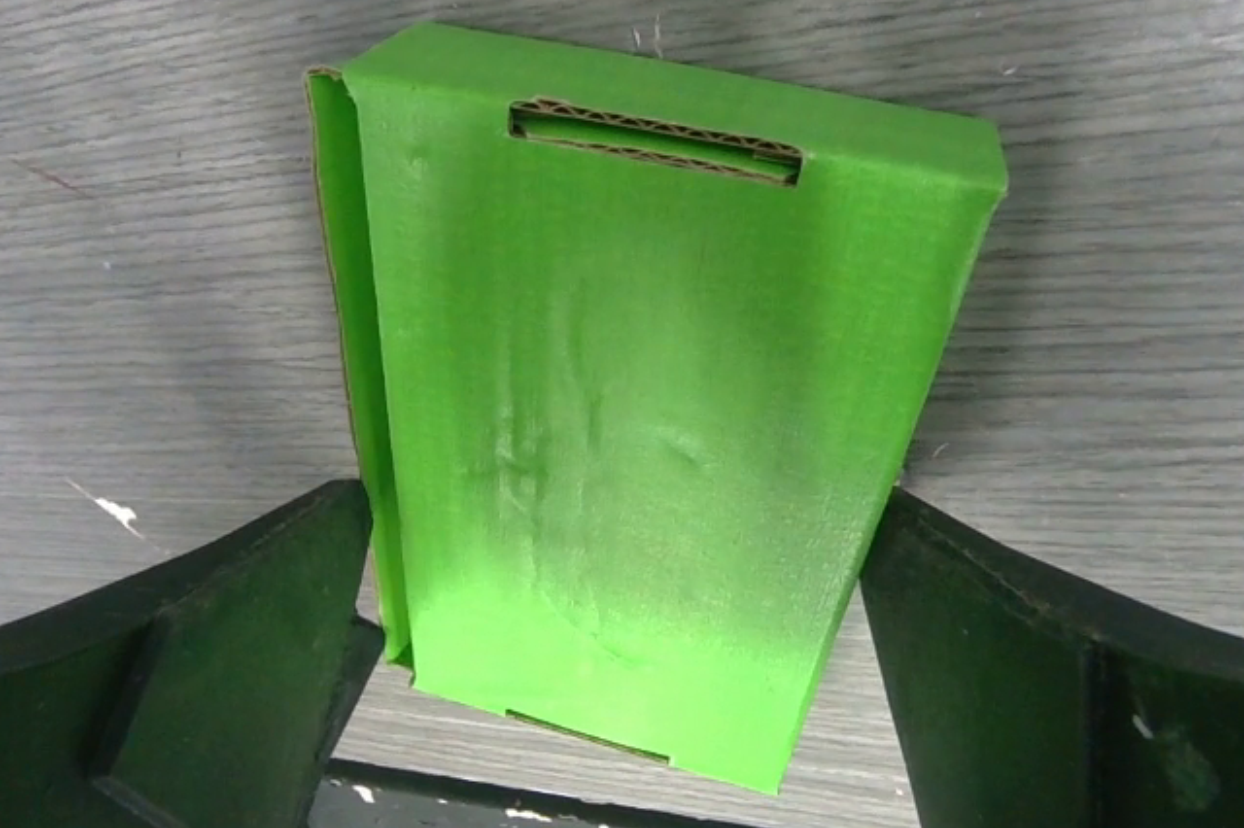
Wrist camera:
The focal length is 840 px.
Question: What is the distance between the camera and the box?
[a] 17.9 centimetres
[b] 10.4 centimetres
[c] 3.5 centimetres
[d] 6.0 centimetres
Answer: [b]

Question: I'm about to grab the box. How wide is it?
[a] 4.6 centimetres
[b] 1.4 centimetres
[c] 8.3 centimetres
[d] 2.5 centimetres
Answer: [c]

